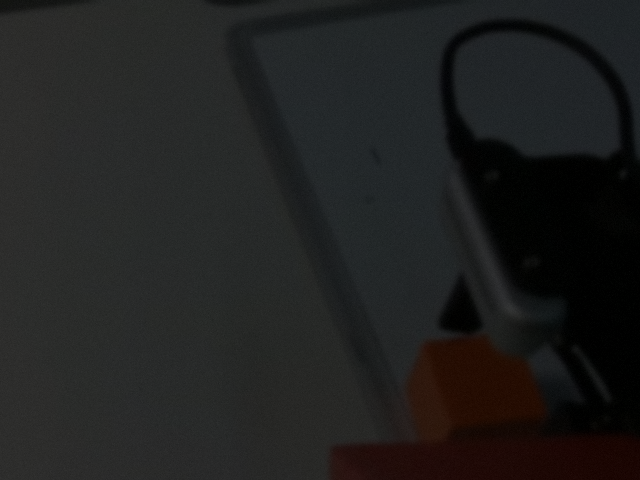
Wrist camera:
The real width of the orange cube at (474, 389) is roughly 6.9 cm.
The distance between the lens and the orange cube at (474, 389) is 42.0 cm.
